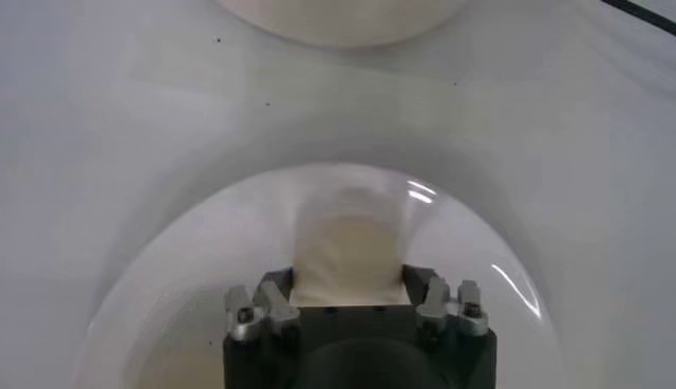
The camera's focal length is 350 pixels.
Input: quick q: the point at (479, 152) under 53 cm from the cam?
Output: yes
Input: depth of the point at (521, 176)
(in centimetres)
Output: 28.7 cm
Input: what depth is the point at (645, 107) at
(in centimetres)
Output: 31.1 cm
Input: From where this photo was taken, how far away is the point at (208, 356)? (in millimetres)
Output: 223 mm
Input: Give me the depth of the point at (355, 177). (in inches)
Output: 9.5 in
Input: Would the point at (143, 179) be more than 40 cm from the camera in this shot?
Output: no
